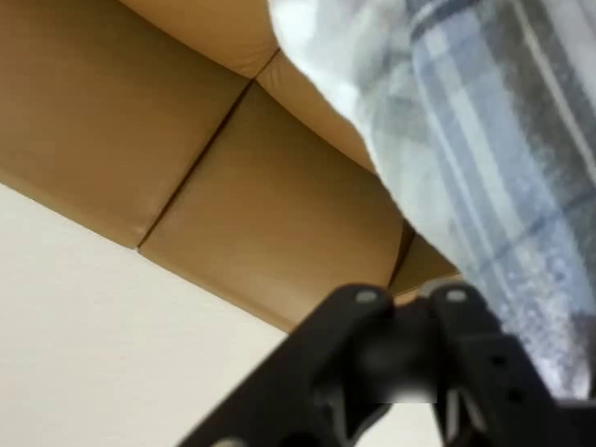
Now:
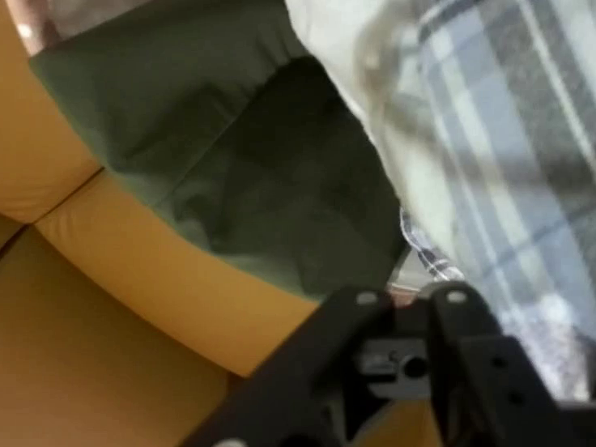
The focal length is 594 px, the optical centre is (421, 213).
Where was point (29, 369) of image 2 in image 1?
[266, 182]
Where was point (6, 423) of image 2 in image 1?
[257, 218]
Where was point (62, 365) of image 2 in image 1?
[287, 181]
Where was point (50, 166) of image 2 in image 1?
[261, 27]
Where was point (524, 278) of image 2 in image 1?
moved
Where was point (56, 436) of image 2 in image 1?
[289, 229]
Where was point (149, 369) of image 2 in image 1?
[345, 187]
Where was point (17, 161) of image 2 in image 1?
[240, 27]
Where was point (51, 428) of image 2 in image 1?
[285, 224]
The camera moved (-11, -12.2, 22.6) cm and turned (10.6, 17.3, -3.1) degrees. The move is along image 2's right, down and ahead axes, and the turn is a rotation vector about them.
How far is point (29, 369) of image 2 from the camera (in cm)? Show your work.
Match in image 1: (266, 182)
Lens distortion: small
Without the rotation = (266, 182) rotated by (-10.6, -17.3, 3.1) degrees = (48, 282)
Shift in y = 282 − 369 = -87 px
Pixels from centre = 282 − 213 = 69 px
Depth = (focal length × move down − pixels from centre × move ahead) ÷ shift = (594 × (-12.2) − 69 × 22.6) ÷ (-87) = (-7246.8 − 1559.4) ÷ (-87) = -8806.2 ÷ (-87) = 101.2 cm
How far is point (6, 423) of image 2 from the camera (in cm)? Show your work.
Match in image 1: (257, 218)
Lens distortion: small
Without the rotation = (257, 218) rotated by (-10.6, -17.3, 3.1) degrees = (30, 323)
Shift in y = 323 − 423 = -100 px
Pixels from centre = 323 − 213 = 110 px
Depth = (focal length × move down − pixels from centre × move ahead) ÷ shift = (594 × (-12.2) − 110 × 22.6) ÷ (-100) = (-7246.8 − 2486) ÷ (-100) = -9732.8 ÷ (-100) = 97.3 cm
